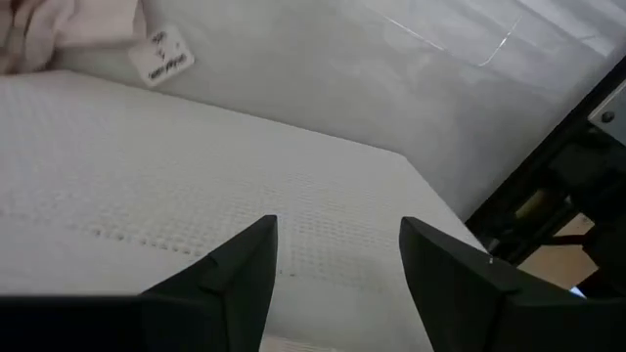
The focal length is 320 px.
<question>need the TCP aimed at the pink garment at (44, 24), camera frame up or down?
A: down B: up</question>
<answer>B</answer>
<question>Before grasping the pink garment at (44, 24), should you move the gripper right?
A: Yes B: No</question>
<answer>B</answer>
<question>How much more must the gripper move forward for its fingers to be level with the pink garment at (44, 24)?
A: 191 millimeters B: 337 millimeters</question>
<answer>A</answer>
